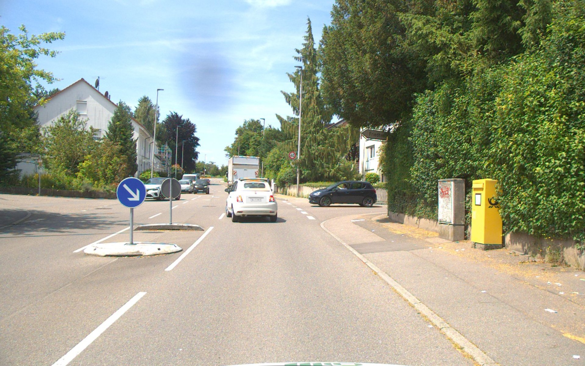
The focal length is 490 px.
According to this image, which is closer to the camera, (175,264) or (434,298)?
(434,298)

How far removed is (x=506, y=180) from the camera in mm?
9197

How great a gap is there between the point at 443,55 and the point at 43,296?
879 cm

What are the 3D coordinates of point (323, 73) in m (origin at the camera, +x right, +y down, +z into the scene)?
(0.82, -3.21, 15.61)

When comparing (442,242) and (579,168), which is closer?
(579,168)

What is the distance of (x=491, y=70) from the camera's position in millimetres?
9933

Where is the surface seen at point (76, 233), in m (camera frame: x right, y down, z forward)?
(-6.11, 1.41, 13.64)

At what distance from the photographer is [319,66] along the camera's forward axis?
15.8 meters

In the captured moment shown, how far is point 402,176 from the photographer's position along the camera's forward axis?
15.0m

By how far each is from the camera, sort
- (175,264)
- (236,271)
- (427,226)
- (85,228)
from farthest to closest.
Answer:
(85,228) > (427,226) > (175,264) > (236,271)

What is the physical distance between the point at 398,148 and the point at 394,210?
2233mm

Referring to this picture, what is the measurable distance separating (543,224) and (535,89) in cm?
218

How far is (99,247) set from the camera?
9.85 meters

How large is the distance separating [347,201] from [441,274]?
20.9 metres

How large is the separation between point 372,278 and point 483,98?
445 centimetres

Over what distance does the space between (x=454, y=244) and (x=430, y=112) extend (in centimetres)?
359

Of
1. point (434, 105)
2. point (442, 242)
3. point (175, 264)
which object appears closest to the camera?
point (175, 264)

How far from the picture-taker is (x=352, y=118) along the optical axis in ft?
52.8

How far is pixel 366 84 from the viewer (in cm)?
1369

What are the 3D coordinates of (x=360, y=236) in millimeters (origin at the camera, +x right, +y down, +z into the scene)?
(1662, 1418, 12907)

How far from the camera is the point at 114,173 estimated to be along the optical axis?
35.7 meters

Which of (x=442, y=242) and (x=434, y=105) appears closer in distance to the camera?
(x=442, y=242)

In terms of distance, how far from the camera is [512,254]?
8814 millimetres
